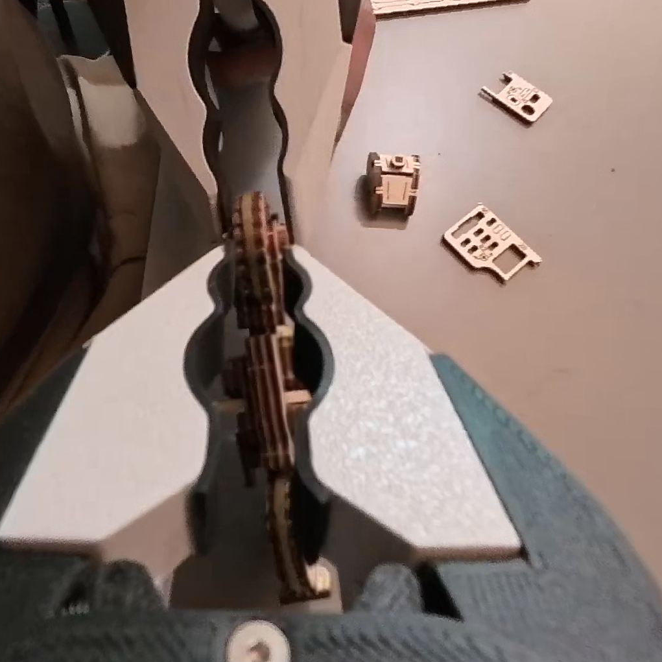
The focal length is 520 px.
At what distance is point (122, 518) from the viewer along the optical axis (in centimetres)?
6.5

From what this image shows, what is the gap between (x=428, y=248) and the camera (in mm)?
248

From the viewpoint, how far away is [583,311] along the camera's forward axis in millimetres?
251

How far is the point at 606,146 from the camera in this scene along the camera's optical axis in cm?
28.9

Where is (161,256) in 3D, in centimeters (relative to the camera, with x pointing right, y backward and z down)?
(-7.7, -22.0, -3.4)

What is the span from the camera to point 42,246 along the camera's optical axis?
0.22 metres

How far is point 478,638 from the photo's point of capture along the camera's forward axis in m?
0.06

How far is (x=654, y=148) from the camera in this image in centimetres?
29.4

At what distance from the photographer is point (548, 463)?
0.264 feet

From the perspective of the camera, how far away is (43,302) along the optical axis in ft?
0.76
